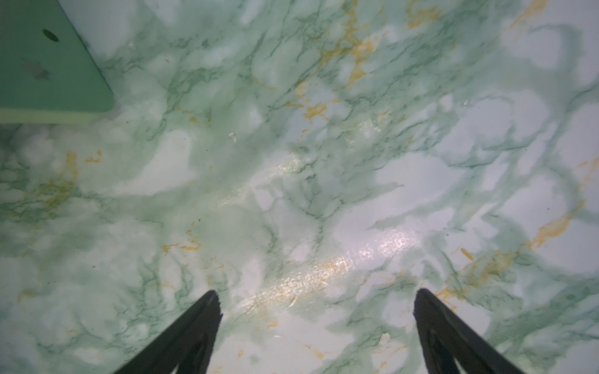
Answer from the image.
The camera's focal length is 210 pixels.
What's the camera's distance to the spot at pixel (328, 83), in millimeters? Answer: By my estimate, the spot at pixel (328, 83) is 118 mm from the camera.
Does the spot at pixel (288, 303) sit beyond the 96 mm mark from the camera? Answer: Yes
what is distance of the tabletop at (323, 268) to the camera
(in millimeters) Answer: By my estimate, the tabletop at (323, 268) is 144 mm from the camera.
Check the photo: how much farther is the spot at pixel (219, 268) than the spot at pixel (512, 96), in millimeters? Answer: Compared with the spot at pixel (512, 96), the spot at pixel (219, 268) is farther from the lens by 34 mm.
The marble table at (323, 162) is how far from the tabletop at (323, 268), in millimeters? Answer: Measured point to point, the tabletop at (323, 268) and the marble table at (323, 162) are 69 mm apart.
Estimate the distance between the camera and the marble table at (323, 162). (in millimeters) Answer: The camera sees the marble table at (323, 162) at a depth of 128 mm.
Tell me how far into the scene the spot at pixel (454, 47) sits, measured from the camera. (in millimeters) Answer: Measured from the camera, the spot at pixel (454, 47) is 111 mm away.
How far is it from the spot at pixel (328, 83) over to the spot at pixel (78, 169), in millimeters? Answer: The distance from the spot at pixel (328, 83) to the spot at pixel (78, 169) is 170 mm.
